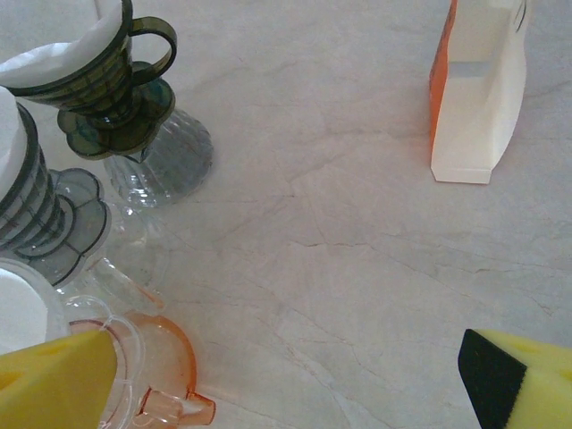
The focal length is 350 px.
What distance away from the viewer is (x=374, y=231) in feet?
1.030

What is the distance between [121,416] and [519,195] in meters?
0.348

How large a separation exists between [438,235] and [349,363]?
13.2 centimetres

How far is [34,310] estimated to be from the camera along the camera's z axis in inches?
5.78

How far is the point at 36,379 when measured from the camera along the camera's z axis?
6.6 centimetres

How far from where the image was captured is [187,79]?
0.428 m

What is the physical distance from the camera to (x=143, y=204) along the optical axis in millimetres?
364

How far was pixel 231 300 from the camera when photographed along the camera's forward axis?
0.308 m

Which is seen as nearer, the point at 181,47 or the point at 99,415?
the point at 99,415

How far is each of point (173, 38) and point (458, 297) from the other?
289 mm

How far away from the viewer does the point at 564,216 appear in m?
0.294

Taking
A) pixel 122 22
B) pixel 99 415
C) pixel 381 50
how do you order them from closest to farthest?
pixel 99 415 < pixel 122 22 < pixel 381 50

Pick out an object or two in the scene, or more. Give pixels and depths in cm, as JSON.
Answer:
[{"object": "orange dripper", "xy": [161, 349], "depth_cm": 29.2}, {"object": "grey dripper", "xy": [45, 214], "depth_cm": 23.6}, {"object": "dark green dripper", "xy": [111, 75], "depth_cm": 22.5}]

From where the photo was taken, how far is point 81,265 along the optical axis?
0.246m

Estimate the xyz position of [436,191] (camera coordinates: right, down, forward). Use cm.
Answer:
(14.2, -2.2, 32.1)

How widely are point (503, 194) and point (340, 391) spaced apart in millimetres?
221

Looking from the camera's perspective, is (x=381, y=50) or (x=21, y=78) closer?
(x=21, y=78)

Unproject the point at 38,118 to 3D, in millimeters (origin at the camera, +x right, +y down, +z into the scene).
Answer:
(-307, -123, 440)
